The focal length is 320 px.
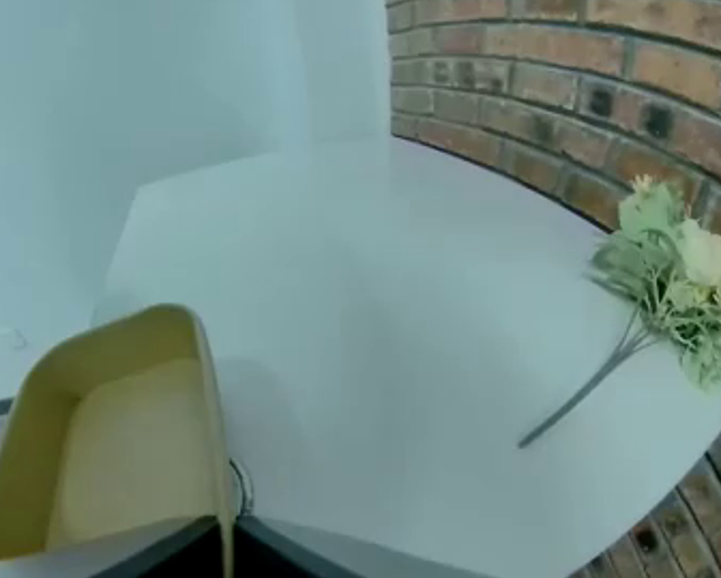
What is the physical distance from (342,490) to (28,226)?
1.028m

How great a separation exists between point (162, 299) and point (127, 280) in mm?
76

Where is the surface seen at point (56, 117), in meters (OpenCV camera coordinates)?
(-0.660, -0.471, 0.535)

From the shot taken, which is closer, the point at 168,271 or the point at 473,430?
the point at 473,430

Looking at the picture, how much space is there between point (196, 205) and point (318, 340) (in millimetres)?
369

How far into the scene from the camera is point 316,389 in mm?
192

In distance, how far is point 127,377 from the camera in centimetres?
15.5

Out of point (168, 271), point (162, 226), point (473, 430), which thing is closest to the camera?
point (473, 430)

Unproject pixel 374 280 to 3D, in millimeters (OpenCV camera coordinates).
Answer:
(12, -7, 293)

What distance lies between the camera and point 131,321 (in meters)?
0.150

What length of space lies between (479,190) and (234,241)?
1.147 ft

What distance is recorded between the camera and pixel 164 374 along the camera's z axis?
157mm

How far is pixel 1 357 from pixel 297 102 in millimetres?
1304

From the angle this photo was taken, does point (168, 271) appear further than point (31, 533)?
Yes

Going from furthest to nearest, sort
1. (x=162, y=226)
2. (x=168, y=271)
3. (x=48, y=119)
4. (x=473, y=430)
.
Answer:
1. (x=48, y=119)
2. (x=162, y=226)
3. (x=168, y=271)
4. (x=473, y=430)

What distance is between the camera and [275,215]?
1.352ft

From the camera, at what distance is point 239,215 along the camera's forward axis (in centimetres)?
42.0

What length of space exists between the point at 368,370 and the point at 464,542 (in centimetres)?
11.2

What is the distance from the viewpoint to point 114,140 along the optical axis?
0.631 metres

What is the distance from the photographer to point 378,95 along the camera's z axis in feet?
2.525

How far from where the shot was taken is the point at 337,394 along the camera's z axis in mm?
191

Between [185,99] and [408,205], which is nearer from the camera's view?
[408,205]

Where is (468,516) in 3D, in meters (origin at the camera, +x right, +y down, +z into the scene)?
(0.059, 0.102, 0.137)
